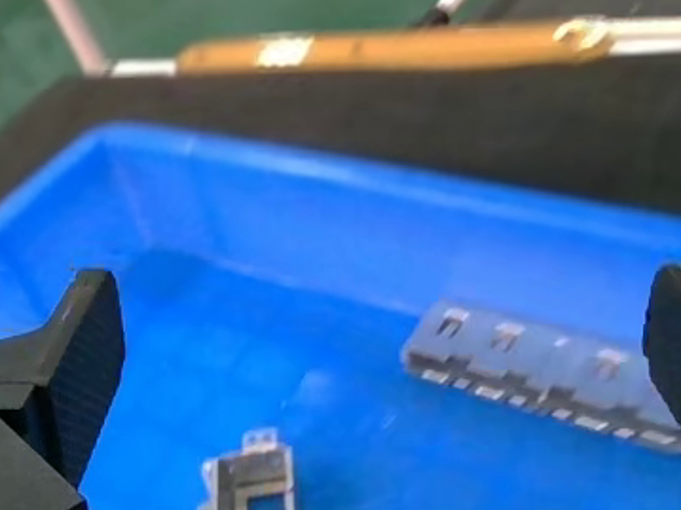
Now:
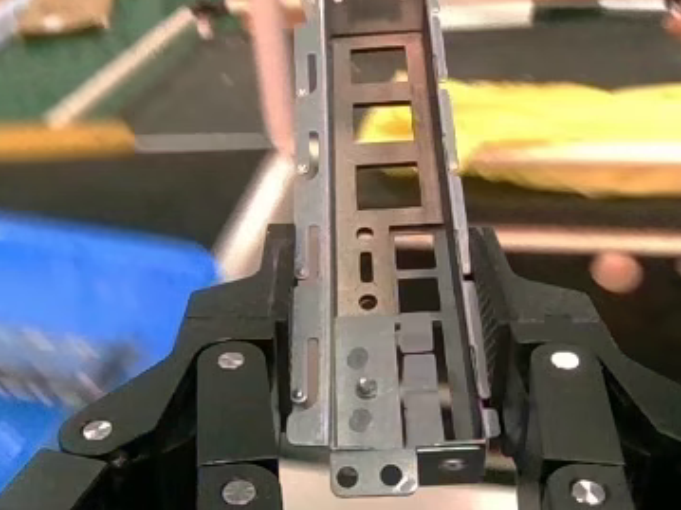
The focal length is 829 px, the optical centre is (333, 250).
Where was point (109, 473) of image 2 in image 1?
on the gripper
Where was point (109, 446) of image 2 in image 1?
on the gripper
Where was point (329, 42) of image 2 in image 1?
moved
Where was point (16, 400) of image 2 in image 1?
[591, 438]
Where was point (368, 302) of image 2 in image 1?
out of view
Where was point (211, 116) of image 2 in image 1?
out of view
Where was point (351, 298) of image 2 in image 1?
out of view
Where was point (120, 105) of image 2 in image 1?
out of view
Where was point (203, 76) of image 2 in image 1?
out of view
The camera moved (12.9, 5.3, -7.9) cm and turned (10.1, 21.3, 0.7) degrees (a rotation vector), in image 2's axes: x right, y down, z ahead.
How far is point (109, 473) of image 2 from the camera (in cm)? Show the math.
Same point in image 1: it moves with the camera, so can't triangulate
Depth ~ 10.2 cm
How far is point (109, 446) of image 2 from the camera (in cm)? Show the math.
Same point in image 1: it moves with the camera, so can't triangulate
Depth ~ 10.4 cm
